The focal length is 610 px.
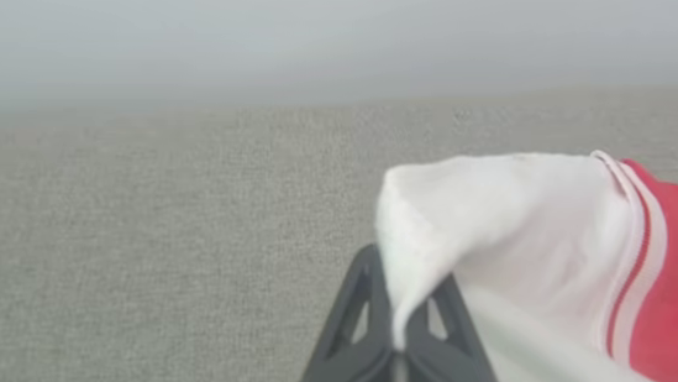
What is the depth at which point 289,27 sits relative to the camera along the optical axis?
1.634 ft

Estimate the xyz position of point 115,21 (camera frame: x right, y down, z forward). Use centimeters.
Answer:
(-16.6, -12.7, 48.8)

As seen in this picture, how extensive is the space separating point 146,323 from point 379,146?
153 mm

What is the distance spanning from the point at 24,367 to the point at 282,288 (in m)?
0.103

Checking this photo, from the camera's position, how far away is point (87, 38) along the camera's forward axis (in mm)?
498

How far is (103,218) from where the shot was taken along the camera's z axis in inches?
12.18

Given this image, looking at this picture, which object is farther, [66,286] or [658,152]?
[658,152]

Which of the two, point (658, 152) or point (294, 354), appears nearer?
point (294, 354)

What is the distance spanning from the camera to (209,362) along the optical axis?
24.5cm

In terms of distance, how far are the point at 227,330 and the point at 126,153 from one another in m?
0.143

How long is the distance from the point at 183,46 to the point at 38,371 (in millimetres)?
316

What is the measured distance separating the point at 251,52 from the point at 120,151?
0.189m

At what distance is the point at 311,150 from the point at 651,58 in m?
0.377

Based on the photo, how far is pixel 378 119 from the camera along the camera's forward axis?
365mm

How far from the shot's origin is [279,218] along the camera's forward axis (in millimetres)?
301

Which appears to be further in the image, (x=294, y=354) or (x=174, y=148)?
(x=174, y=148)

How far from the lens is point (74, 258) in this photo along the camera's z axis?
290 millimetres

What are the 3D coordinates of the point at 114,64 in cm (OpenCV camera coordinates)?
(-17.6, -10.0, 51.4)

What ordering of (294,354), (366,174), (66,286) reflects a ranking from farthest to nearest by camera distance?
(366,174), (66,286), (294,354)

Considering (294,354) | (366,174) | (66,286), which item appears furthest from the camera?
(366,174)

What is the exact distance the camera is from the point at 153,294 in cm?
27.1

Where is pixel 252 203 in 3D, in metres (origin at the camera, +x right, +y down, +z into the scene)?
(-0.042, 0.006, 0.311)

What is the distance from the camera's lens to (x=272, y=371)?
0.786 ft
